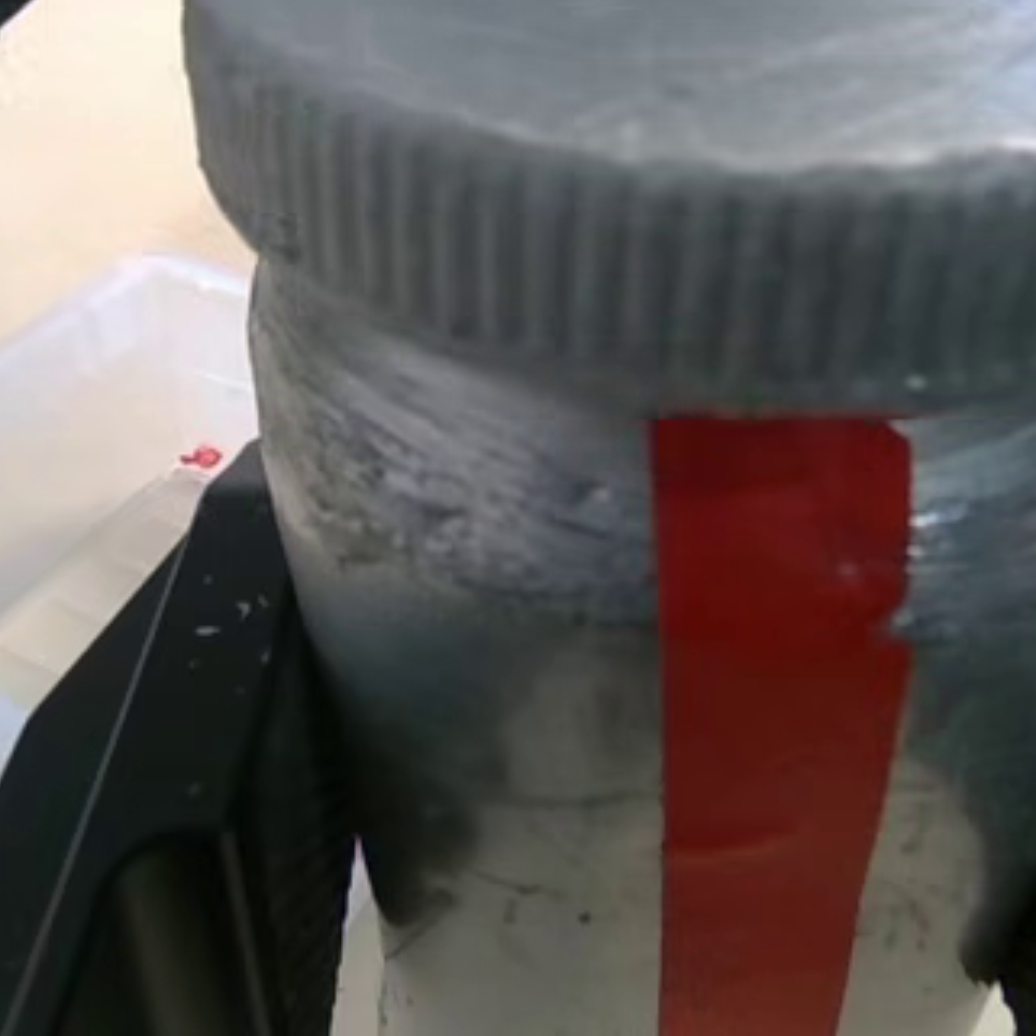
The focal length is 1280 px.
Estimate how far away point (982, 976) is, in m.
0.073
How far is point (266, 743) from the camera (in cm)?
6.2
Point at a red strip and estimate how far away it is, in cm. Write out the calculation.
Location: (779, 724)
Edge pixels: (666, 779), (889, 779)
Size in the image = 889 - 666 = 223 px
Physical size ≈ 1.0 cm
Depth = focal length * physical size / size in the image = 1280 * 1.0 / 223 = 5.7 cm
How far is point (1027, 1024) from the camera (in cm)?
7.3
